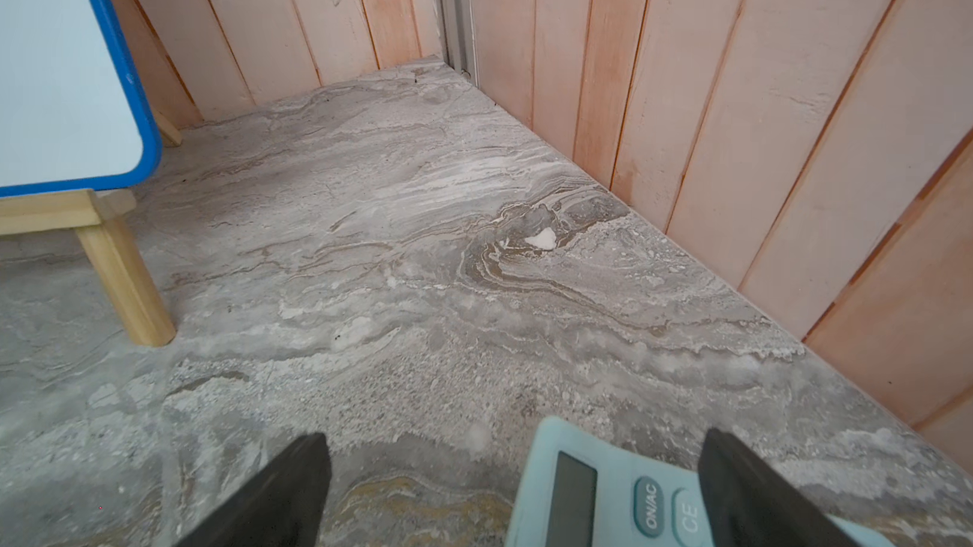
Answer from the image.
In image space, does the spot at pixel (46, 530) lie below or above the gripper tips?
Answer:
In the camera image, the spot at pixel (46, 530) is below the gripper tips.
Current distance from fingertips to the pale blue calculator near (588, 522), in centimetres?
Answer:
It's 6.4 centimeters.
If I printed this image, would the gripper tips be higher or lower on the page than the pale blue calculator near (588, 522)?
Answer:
The gripper tips are higher in the image.
